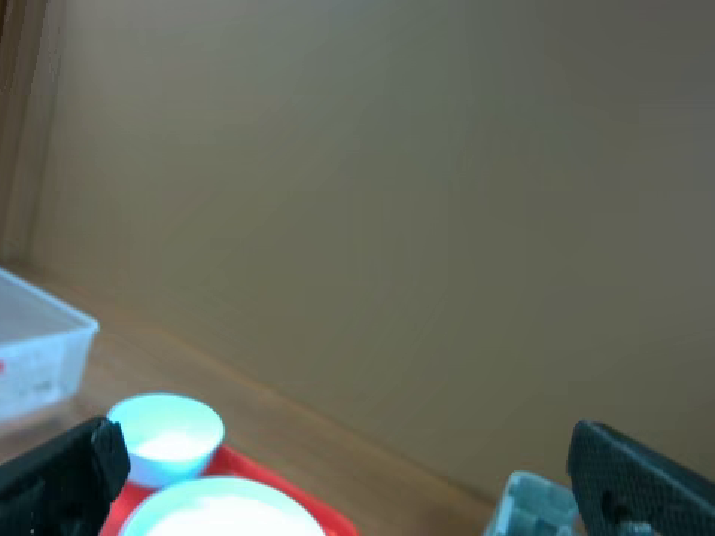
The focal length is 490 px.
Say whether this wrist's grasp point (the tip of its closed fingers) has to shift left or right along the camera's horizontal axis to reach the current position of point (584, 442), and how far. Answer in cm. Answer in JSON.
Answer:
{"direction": "right", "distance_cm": 4.6}

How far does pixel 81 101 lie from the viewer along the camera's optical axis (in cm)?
88.2

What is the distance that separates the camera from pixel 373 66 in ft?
2.15

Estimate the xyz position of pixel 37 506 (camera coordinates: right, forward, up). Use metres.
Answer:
(-0.047, 0.069, -0.035)

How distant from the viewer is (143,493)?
47.1 centimetres

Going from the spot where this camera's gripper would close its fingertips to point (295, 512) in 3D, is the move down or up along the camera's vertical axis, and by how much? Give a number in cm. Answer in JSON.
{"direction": "down", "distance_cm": 21.4}

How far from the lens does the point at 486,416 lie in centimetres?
63.2

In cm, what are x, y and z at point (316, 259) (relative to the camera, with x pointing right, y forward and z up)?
(-6.1, 71.4, 1.2)

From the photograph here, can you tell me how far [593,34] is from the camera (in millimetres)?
547

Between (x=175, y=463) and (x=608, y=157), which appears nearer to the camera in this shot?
(x=175, y=463)

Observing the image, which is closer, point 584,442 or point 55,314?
point 584,442

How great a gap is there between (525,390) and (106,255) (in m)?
0.75

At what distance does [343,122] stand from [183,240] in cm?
34.2

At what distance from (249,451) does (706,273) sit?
56.0cm

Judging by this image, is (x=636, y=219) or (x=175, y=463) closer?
(x=175, y=463)

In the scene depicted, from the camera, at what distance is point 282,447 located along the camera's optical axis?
623 mm

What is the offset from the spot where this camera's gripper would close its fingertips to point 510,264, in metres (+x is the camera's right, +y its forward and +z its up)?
(0.192, 0.511, 0.039)

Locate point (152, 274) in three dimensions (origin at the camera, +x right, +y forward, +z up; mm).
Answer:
(-362, 845, -12)

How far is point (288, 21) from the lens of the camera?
0.70m

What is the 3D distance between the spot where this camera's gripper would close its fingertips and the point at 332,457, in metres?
0.58

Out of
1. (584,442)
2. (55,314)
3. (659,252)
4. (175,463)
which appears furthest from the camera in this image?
(55,314)

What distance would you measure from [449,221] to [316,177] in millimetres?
205

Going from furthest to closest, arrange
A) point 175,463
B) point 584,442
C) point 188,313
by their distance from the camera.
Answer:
point 188,313
point 175,463
point 584,442

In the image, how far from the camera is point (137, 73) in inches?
32.36

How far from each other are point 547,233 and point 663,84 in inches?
7.77

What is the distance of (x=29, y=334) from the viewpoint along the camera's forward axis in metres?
0.62

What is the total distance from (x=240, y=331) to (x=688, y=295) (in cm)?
60.9
